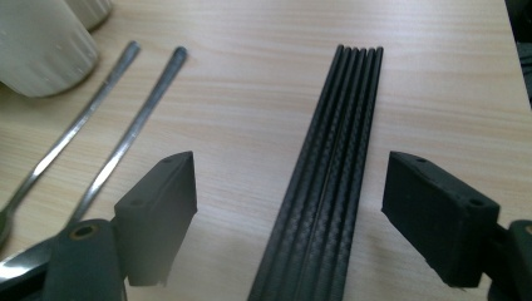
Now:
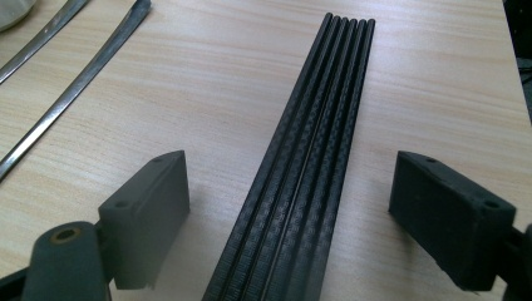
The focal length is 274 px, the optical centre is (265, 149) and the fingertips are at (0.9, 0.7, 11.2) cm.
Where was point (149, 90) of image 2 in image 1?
[191, 128]
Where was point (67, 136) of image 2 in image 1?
[131, 170]
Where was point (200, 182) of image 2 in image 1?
[238, 204]
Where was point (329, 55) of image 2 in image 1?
[342, 84]
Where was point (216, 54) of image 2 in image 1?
[243, 91]
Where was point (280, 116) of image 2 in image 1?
[302, 142]
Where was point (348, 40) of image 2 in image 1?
[359, 68]
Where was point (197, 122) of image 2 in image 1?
[232, 152]
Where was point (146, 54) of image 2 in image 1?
[186, 96]
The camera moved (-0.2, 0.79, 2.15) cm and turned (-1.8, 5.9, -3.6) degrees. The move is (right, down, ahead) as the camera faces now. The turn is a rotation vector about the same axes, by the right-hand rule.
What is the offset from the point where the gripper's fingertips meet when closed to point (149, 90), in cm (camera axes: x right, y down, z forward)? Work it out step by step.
Same point in image 1: (191, 128)
Lens distortion: small
Without the rotation = (191, 128) rotated by (1.8, -5.9, 3.6) degrees = (161, 113)
Shift in y = 113 - 90 = 23 px
Pixels from centre = 113 - 149 = -36 px
Depth = (focal length · move down - pixels from centre · move ahead) / shift = (274 · 0.79 - (-36) · 2.15) / 23 = (216.46 - (-77.4)) / 23 = 293.86 / 23 = 12.8 cm
Right of the camera = (x - centre x) · depth / focal length = (149 - 265) · 12.8 / 274 = -5.4 cm
Down from the camera = (y - centre y) · depth / focal length = (90 - 149) · 12.8 / 274 = -2.8 cm
Offset = (right, down, depth) - fingertips = (-5.4, -2.8, 12.8) - (0.9, 0.7, 11.2) = (-6.3, -3.5, 1.6) cm
Between the fingers? no
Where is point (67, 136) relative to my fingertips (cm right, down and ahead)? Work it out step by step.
Same point in image 1: (131, 170)
Lens distortion: small
Without the rotation = (131, 170) rotated by (1.8, -5.9, 3.6) degrees = (93, 152)
Shift in x = 93 - 67 = 26 px
Pixels from centre = 93 - 265 = -172 px
Depth = (focal length · move right - pixels from centre · move ahead) / shift = (274 · (-0.2) - (-172) · 2.15) / 26 = (-54.8 - (-369.8)) / 26 = 315 / 26 = 12.1 cm
Right of the camera ≈ -8.9 cm
Down from the camera ≈ -0.6 cm
Offset = (right, down, depth) - fingertips = (-8.9, -0.6, 12.1) - (0.9, 0.7, 11.2) = (-9.8, -1.3, 0.9) cm
Between the fingers? no
